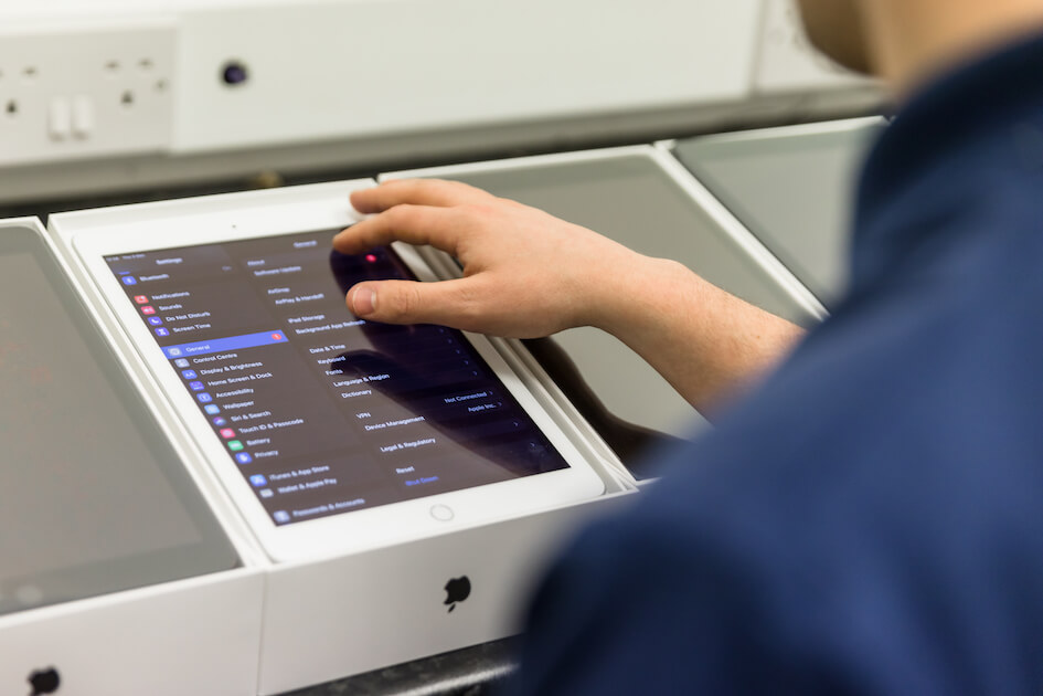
how wide would u say the white ipad frame @ (x=198, y=425) is
(in cm) Return JSON.
=> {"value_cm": 14.4}
